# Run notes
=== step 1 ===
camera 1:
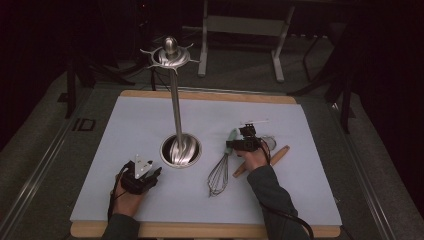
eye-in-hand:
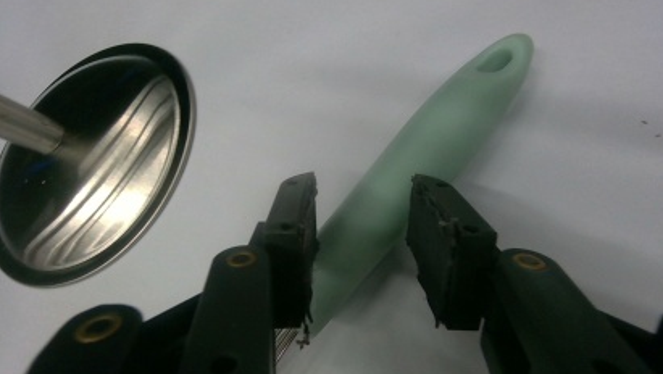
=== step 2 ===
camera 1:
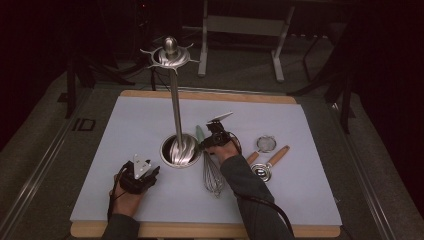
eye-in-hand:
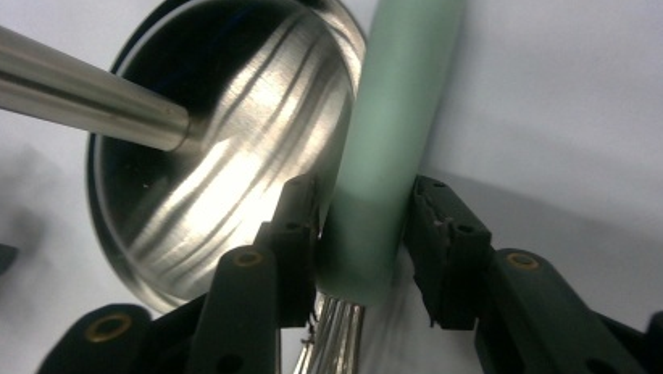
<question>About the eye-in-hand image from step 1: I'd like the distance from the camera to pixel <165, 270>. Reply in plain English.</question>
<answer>The depth at pixel <165, 270> is 15.5 centimetres.</answer>
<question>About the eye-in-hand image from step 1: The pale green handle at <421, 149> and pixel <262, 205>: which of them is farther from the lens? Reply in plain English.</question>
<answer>Comparing the pale green handle at <421, 149> with pixel <262, 205>, the object at greater depth is pixel <262, 205>.</answer>
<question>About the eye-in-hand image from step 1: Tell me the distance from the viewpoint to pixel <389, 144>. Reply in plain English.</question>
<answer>The depth at pixel <389, 144> is 13.0 centimetres.</answer>
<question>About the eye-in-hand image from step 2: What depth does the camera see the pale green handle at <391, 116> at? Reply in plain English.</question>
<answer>In camera coordinates, the pale green handle at <391, 116> has a depth of 8.4 centimetres.</answer>
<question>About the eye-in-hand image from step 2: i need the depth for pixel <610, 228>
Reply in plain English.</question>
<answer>Pixel <610, 228> has a depth from the camera of 9.2 centimetres.</answer>
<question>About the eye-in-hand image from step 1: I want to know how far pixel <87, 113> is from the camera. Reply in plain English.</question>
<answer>Relative to the camera, pixel <87, 113> sits at a depth of 19.5 centimetres.</answer>
